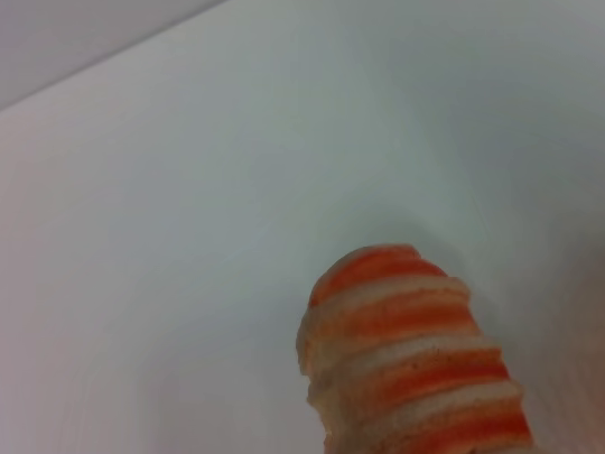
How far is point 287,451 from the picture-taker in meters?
0.241

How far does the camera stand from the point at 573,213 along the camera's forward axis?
28.1 centimetres

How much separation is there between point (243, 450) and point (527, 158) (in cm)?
16.7

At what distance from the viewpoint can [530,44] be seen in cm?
32.0

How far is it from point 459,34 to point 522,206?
9.4 cm

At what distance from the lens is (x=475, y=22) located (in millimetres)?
327

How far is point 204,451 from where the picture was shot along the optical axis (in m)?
0.242

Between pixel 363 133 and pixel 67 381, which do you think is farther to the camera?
pixel 363 133

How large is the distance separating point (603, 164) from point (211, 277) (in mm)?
172

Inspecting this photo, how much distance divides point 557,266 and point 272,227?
0.377 feet

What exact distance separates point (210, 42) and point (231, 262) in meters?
0.115

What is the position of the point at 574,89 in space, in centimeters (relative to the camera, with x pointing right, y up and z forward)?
(12.3, 6.2, 30.8)

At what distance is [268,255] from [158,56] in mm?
115

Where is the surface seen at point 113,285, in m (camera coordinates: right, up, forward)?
(-0.074, -0.023, 0.271)

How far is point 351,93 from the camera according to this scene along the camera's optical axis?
31.0cm

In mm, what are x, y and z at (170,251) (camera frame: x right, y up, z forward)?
(-53, -10, 277)

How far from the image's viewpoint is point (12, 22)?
0.943ft

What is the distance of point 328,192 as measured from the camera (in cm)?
28.8

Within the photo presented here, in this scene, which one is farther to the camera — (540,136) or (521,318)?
(540,136)

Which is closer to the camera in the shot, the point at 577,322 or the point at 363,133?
the point at 577,322

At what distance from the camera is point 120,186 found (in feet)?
0.953
